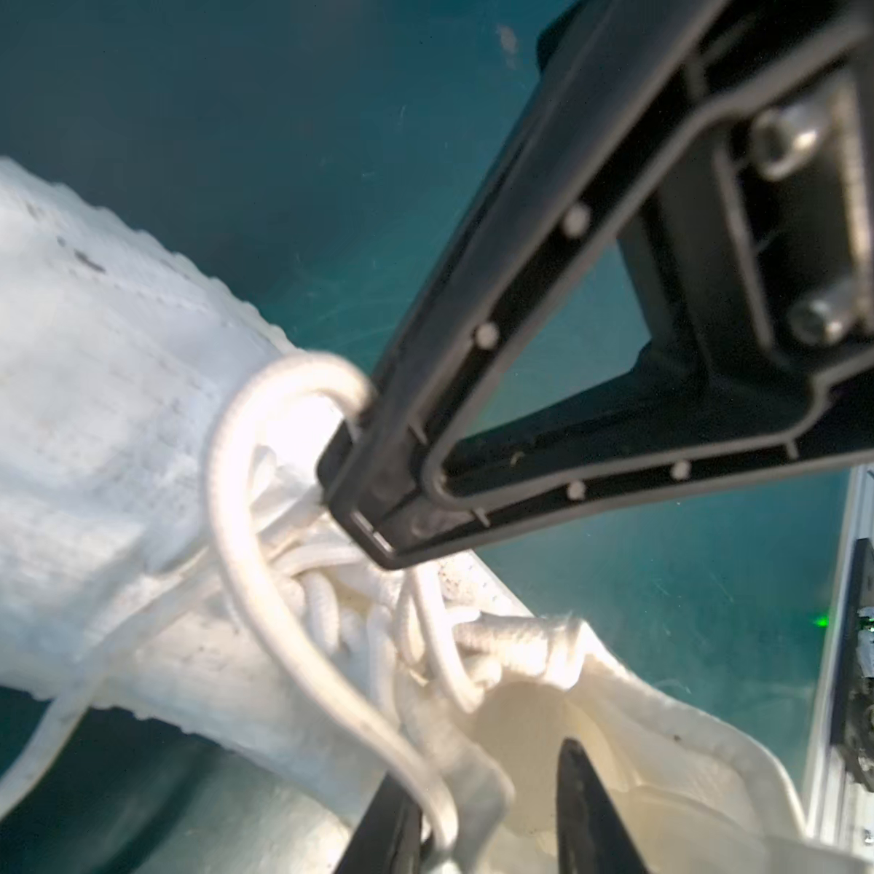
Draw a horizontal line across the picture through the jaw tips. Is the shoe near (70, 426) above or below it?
above
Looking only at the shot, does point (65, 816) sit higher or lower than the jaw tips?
lower
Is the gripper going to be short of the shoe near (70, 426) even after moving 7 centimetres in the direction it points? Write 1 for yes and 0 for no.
0
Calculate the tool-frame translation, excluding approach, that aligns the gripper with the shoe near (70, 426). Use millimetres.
78 millimetres to the left, 54 millimetres up
